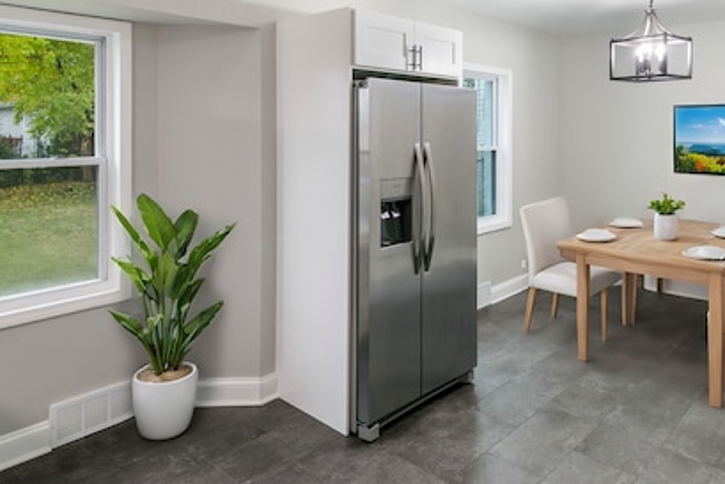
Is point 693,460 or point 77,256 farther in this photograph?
point 77,256

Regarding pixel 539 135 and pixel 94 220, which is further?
pixel 539 135

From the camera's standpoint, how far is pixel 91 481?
8.99 ft

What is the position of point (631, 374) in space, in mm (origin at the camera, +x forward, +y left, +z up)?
(3620, -1702, -834)

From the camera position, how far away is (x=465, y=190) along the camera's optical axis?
3.37 metres

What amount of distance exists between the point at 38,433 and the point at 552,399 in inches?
104

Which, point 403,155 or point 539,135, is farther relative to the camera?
point 539,135

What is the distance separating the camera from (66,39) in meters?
2.95

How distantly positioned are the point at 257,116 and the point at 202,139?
324mm

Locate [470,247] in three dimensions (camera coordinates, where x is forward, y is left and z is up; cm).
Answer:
(347, -65, -3)

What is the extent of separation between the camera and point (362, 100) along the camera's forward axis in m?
2.79

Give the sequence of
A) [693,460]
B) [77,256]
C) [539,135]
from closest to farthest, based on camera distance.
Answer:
[693,460]
[77,256]
[539,135]

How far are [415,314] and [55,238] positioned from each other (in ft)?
6.19

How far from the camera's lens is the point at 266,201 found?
10.8ft

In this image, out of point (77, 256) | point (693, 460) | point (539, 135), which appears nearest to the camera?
point (693, 460)

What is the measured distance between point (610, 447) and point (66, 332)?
2713 millimetres

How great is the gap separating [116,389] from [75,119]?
1408 millimetres

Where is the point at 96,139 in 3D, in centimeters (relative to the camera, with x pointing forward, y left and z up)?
(312, 138, 55)

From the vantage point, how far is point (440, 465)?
2733 millimetres

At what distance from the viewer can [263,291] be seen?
3.38m

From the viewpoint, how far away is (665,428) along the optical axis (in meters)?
2.97

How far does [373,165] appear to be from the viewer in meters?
2.83

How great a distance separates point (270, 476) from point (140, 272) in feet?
3.85
